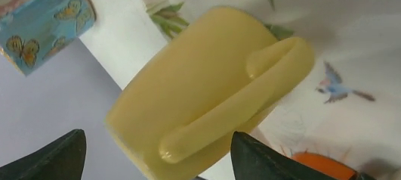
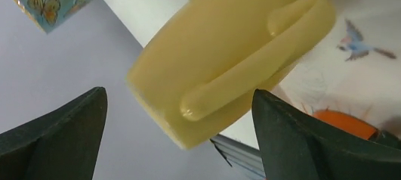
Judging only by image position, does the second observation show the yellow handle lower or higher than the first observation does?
Higher

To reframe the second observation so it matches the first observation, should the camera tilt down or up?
Up

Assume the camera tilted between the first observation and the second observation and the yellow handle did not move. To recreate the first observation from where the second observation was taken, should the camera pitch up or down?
Up

